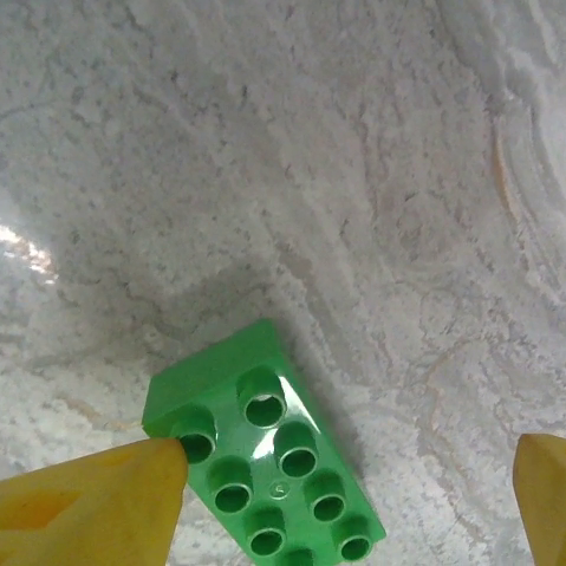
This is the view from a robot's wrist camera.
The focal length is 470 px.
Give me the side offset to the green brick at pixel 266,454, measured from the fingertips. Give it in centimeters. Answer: Looks like 1.7 cm left.
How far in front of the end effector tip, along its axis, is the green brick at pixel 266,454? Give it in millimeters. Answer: 8 mm forward.
